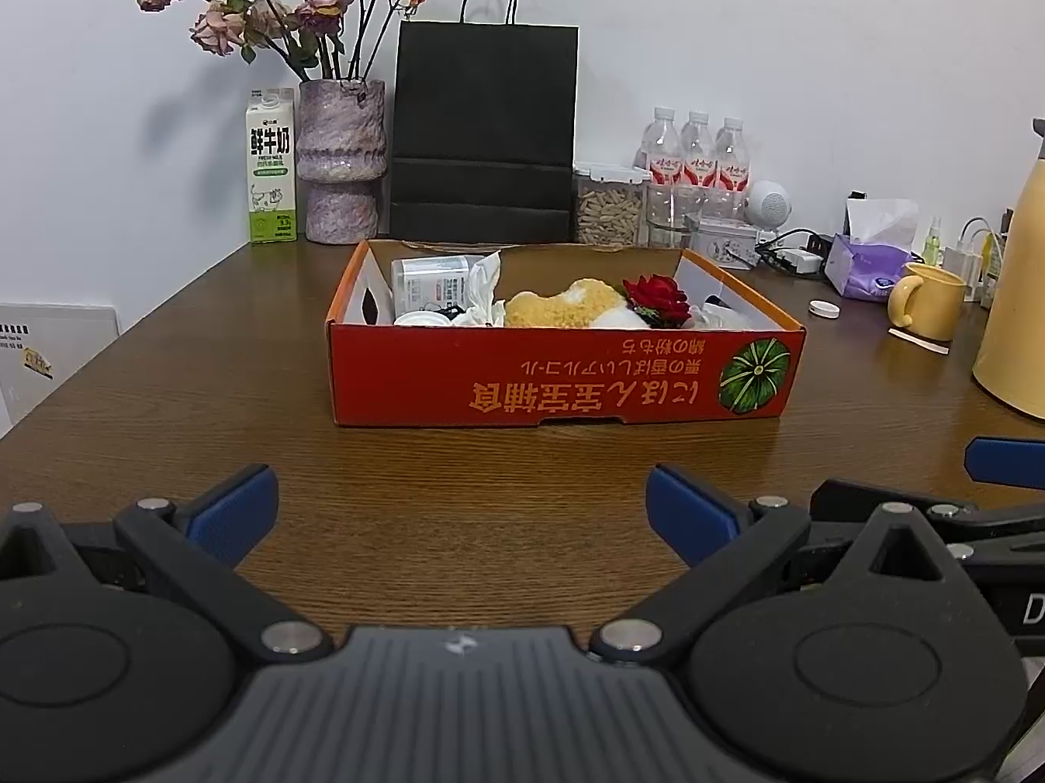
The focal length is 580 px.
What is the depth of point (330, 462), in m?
0.336
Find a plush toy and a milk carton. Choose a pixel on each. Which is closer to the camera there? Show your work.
Plush toy: pixel (590, 305), depth: about 43.8 cm
Milk carton: pixel (271, 108), depth: about 78.6 cm
Compare the depths: 43.8 < 78.6
Closer to the camera: plush toy
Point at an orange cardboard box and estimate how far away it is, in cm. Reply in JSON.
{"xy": [392, 374], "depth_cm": 35.5}
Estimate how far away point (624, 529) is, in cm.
28.5
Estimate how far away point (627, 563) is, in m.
0.260
